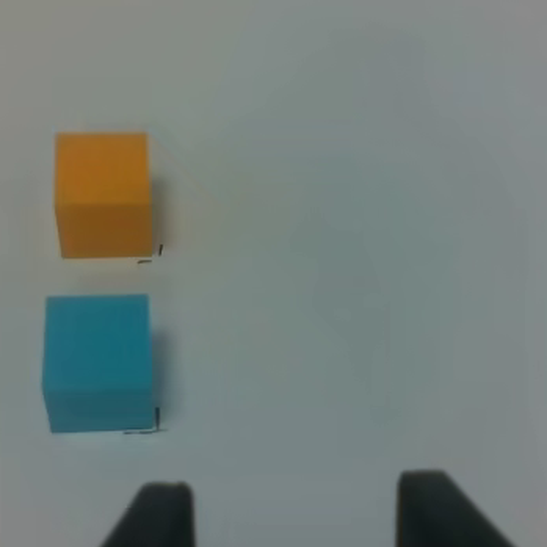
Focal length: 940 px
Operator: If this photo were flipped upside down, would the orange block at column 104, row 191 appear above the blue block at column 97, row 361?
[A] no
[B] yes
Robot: A
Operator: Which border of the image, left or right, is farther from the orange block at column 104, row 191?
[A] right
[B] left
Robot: A
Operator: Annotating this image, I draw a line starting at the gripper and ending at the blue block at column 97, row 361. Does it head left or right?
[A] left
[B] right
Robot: A
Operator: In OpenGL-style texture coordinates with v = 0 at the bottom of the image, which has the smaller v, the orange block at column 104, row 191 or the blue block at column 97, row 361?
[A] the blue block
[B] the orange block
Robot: A
